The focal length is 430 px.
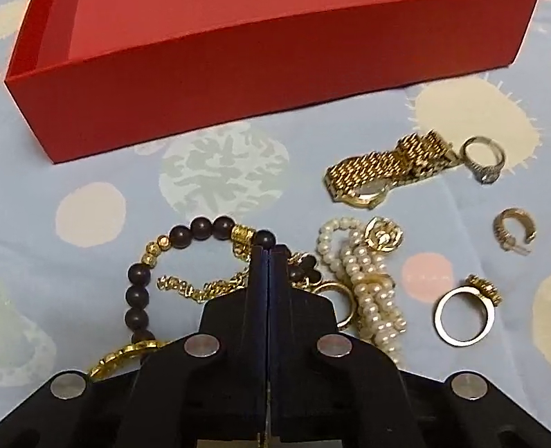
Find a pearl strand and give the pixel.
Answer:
[365, 279]

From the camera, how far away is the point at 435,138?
0.164m

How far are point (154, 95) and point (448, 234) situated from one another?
124 millimetres

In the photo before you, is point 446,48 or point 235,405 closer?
point 235,405

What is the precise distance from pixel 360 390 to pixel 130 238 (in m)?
0.109

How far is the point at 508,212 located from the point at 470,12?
0.294 feet

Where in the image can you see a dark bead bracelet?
[138,285]

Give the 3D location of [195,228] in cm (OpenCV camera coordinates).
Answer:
(-2.8, 0.2, 15.1)

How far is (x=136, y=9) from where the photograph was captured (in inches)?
9.04

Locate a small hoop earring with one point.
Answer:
(514,230)

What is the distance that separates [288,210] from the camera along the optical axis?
158 millimetres

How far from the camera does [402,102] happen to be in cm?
18.6

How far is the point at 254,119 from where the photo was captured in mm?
181

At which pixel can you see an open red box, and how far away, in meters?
(272, 64), 0.160 meters

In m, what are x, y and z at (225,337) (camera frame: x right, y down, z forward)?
(-0.010, 0.024, 0.088)

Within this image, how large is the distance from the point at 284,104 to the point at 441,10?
8.0 centimetres

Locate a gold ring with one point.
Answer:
(464, 314)

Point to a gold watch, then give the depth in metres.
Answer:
(386, 172), 0.162 metres

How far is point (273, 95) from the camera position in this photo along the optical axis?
173 millimetres

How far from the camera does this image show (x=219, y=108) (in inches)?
6.76

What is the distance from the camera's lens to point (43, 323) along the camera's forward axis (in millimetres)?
134

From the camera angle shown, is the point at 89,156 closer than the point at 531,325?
No

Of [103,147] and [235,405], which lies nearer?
[235,405]
